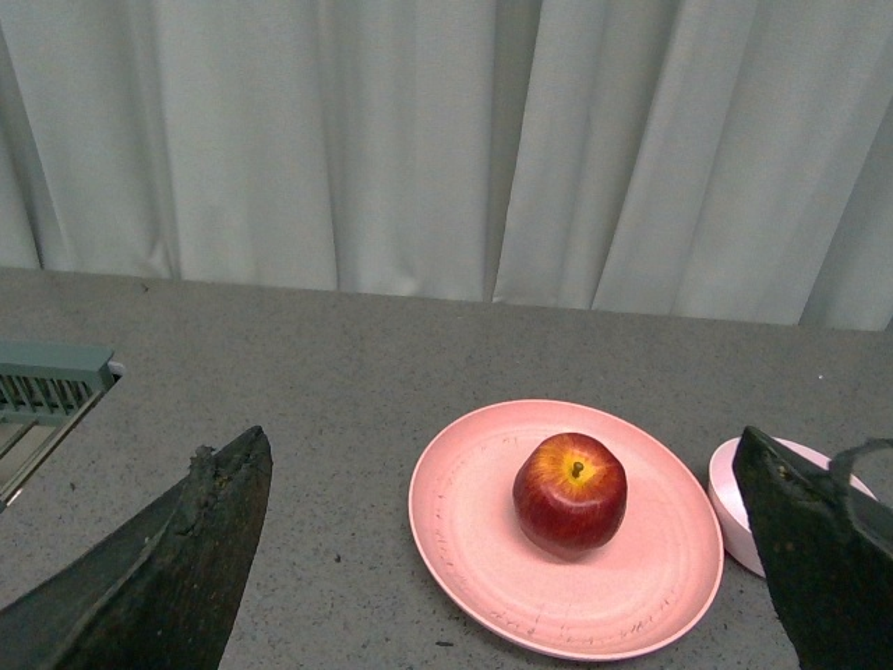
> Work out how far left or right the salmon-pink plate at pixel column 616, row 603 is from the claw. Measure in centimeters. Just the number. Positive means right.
10.5
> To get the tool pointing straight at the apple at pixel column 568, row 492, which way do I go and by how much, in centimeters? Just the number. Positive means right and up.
[7.2, -20.3]
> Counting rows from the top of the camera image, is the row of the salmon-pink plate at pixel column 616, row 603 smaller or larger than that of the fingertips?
larger
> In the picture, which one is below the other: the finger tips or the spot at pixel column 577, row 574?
the spot at pixel column 577, row 574
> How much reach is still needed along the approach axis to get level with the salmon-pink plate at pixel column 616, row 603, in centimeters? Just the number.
15.7
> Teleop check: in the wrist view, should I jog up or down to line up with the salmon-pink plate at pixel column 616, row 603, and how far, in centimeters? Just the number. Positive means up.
-27.2
